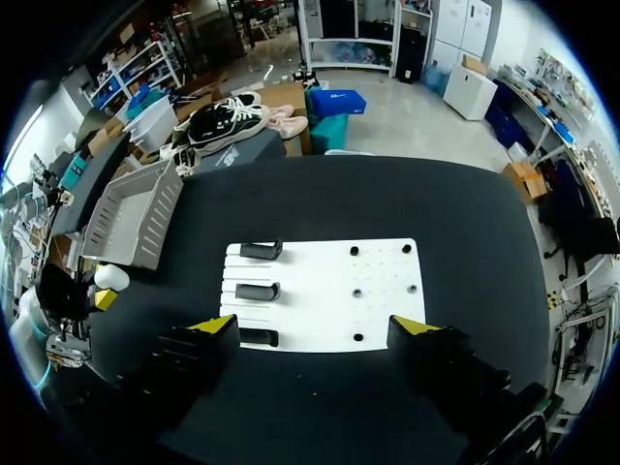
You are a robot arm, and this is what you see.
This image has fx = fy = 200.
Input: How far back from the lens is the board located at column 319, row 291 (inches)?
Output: 11 inches
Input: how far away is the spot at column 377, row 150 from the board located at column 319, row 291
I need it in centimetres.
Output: 141 centimetres
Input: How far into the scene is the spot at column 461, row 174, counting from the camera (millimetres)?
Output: 347 millimetres
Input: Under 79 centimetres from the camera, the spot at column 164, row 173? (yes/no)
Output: yes
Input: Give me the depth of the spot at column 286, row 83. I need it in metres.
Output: 1.01 metres
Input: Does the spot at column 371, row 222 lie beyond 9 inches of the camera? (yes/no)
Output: yes
